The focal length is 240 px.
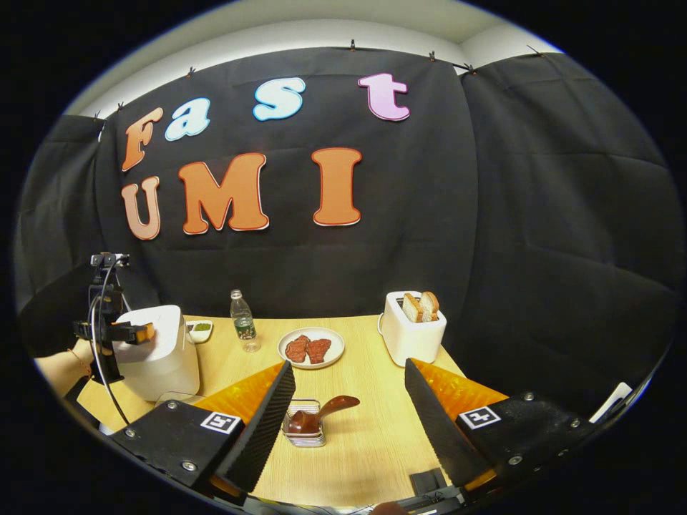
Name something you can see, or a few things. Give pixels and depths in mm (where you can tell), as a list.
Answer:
- small dish [200, 328]: 713 mm
- rice cooker [159, 351]
- plate [311, 347]: 619 mm
- wire chopstick holder [305, 429]
- table [372, 443]

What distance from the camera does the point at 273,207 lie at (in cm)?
74.3

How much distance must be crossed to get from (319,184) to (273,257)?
1.084 ft

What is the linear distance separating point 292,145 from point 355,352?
0.776 metres

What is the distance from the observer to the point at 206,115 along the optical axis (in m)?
0.599

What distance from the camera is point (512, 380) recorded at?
0.565 metres

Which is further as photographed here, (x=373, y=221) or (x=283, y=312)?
(x=283, y=312)

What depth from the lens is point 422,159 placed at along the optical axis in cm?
72.3

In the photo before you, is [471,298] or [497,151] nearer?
[497,151]

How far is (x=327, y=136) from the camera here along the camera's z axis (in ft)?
2.236

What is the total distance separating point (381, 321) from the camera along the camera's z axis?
0.796 m

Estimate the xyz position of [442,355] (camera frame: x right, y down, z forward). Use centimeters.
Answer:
(28.1, 31.3, 55.5)

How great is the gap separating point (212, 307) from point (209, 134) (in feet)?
2.610

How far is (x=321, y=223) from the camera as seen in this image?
77.9cm

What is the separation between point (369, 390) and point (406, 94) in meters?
1.089

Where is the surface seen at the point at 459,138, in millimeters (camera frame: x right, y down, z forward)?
(447, -530, 700)

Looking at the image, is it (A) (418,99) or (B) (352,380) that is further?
(A) (418,99)

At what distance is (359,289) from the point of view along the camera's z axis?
86.5 cm
